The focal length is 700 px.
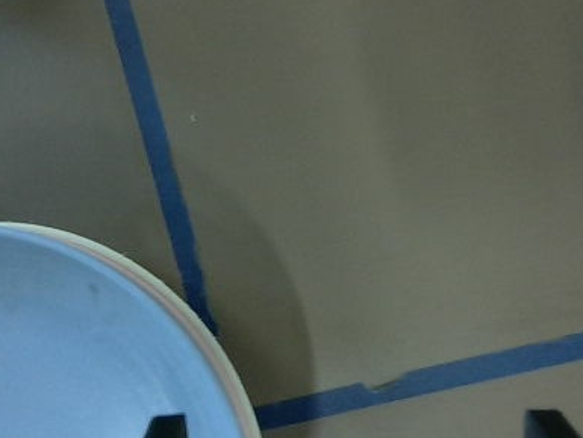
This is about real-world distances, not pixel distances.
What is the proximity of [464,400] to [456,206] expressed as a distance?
7.3 cm

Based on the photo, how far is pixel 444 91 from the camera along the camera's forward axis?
254mm

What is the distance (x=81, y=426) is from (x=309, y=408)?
0.301 feet

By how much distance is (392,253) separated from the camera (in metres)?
0.264

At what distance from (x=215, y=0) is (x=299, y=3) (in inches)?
1.26

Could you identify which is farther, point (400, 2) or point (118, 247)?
point (118, 247)

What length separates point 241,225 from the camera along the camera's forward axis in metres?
0.272

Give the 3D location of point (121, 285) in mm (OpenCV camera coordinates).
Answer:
(-58, 23, 245)

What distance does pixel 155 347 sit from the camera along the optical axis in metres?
0.265

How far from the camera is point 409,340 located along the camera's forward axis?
26.6 centimetres

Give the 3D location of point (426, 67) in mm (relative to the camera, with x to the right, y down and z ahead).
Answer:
(49, -55, 254)

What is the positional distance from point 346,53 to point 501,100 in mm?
59

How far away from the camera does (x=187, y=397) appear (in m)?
0.266

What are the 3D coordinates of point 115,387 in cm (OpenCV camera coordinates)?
(-6.9, 6.6, 27.9)

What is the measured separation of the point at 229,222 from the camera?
0.895 ft

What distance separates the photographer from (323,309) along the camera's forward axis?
270 mm

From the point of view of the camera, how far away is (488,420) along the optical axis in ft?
0.868

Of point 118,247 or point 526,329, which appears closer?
point 526,329

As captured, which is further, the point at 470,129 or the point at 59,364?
the point at 59,364

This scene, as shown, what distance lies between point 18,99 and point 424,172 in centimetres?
16.3
